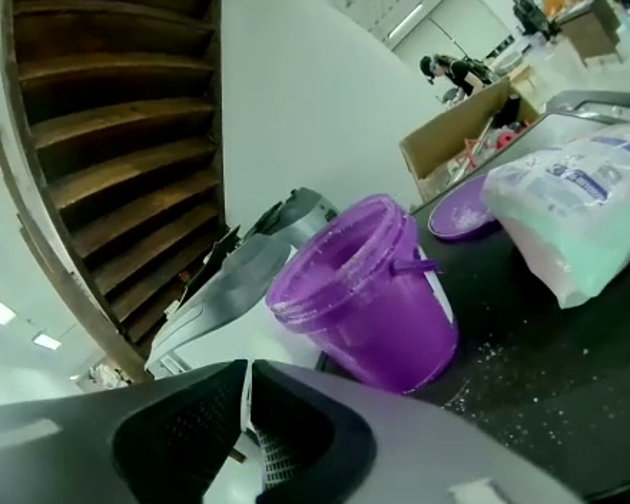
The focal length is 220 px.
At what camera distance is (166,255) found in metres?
1.393

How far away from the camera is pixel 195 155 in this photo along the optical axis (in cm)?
123.4

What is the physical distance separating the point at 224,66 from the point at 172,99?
460 millimetres

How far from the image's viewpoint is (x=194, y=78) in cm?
100.0

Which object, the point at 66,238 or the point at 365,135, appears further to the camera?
the point at 365,135

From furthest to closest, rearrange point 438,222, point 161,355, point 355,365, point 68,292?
point 68,292 > point 161,355 > point 438,222 > point 355,365

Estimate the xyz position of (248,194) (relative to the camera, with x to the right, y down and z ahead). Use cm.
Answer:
(-51.6, -47.0, 163.5)

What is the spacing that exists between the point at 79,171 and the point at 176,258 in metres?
0.991

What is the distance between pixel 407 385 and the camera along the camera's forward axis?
20.2 centimetres

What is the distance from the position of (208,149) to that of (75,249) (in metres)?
1.098

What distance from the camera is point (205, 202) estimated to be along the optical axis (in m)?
1.668

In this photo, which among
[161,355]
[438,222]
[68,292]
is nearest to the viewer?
[438,222]

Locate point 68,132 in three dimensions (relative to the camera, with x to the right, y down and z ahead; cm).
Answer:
(-94.8, -51.6, 44.1)

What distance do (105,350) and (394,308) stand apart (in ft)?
5.143

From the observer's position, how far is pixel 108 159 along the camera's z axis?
0.736 m

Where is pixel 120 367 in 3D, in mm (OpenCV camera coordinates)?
(-1137, 729, 874)

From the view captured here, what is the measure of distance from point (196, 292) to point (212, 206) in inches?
55.09

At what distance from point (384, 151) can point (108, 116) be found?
1.585 m

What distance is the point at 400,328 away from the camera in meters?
0.173

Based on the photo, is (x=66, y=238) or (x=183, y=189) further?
(x=183, y=189)

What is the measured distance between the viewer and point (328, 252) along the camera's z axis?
30.6cm

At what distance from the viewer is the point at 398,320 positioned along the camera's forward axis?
0.559ft

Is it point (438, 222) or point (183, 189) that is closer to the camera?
point (438, 222)
